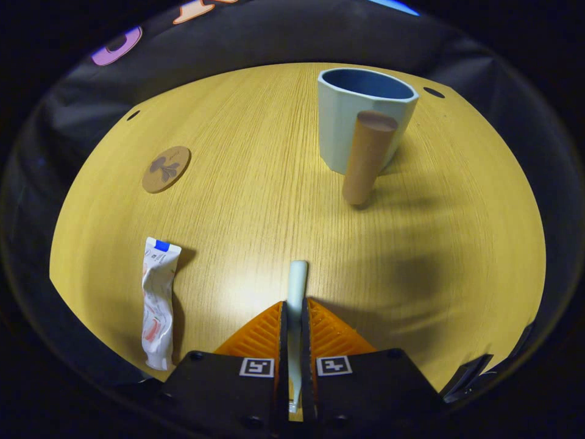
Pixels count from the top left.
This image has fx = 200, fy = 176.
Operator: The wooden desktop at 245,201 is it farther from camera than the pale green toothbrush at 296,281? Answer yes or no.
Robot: Yes
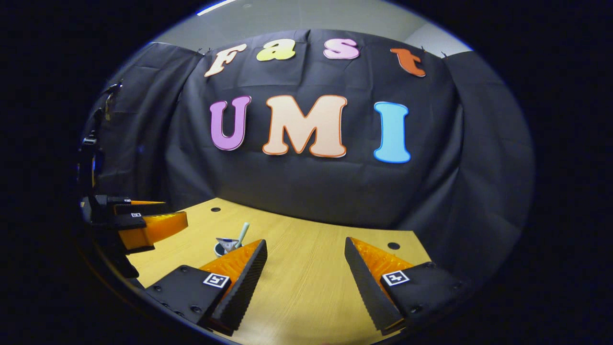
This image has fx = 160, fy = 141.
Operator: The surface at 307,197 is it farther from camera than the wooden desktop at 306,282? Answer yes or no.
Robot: Yes
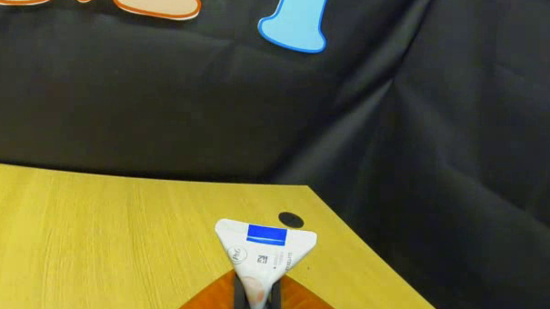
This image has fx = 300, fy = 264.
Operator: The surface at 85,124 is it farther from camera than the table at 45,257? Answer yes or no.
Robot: Yes
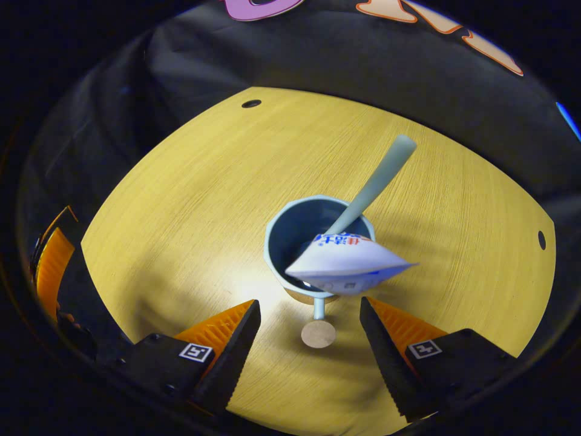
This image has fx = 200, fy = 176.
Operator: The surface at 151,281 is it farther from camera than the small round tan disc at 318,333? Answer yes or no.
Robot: Yes
